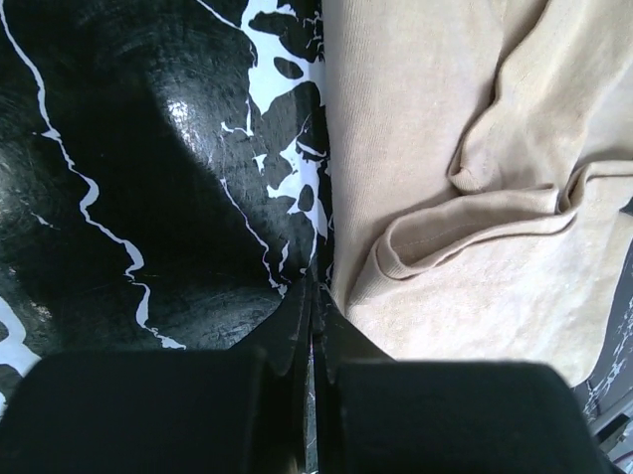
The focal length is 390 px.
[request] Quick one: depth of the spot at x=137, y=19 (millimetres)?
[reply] 93 millimetres
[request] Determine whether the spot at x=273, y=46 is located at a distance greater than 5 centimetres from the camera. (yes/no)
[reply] Yes
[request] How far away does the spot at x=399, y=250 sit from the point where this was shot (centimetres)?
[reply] 14.5 centimetres
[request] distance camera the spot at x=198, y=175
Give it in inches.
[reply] 4.5 inches
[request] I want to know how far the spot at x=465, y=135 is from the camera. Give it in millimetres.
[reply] 143 millimetres
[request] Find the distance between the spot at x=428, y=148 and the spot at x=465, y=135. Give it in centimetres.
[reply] 1.8 centimetres
